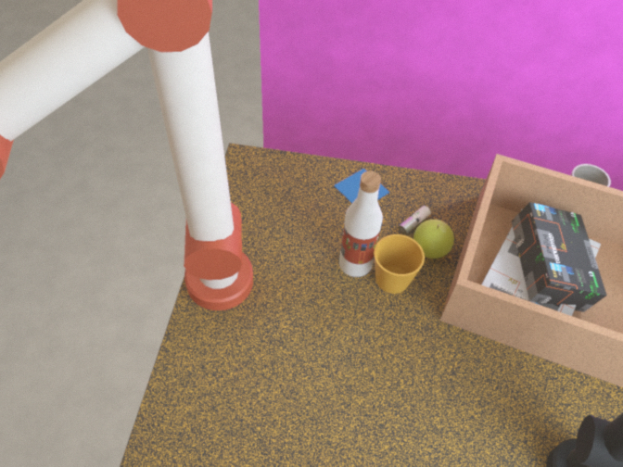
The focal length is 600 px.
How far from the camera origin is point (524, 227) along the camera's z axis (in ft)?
3.547

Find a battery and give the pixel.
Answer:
(413, 220)

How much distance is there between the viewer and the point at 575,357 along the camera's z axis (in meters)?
0.964

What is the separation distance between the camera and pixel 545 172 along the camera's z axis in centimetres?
108.1

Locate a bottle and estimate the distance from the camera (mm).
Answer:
(362,228), 964 mm

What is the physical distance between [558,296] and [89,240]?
1.375 metres

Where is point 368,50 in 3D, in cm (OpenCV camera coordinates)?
(13.6, -44.0, 145.0)

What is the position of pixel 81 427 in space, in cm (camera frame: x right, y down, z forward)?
(-58.2, 49.1, 149.9)

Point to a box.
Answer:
[557,258]

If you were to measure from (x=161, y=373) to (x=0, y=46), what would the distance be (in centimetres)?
199.6

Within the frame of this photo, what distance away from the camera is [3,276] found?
5.734 ft

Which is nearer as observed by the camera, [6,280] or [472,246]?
[472,246]

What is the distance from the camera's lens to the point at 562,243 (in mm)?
1043

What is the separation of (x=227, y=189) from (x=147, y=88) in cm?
157.1

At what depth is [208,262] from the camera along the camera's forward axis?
91.9 cm

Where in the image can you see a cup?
(397,260)

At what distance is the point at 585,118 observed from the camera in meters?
1.513

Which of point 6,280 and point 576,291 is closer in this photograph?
point 576,291

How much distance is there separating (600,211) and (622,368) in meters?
0.296

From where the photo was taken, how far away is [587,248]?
1055 millimetres
